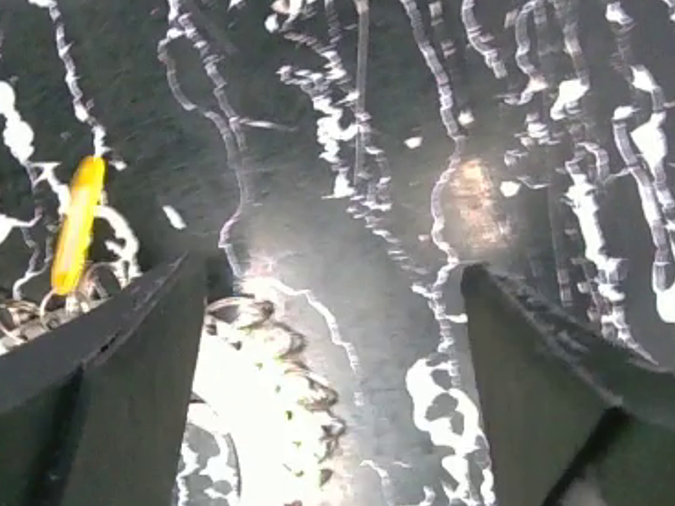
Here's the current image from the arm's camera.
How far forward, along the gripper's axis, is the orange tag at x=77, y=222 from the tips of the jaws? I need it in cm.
6.8 centimetres in the pointing direction.
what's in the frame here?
Two dark gripper fingers over a dark, glossy surface with white wavy veins, with some small items on it, partly washed out by glare.
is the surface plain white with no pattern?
no, it's dark with white wavy veins
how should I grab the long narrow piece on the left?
pinch it gently across its narrow width
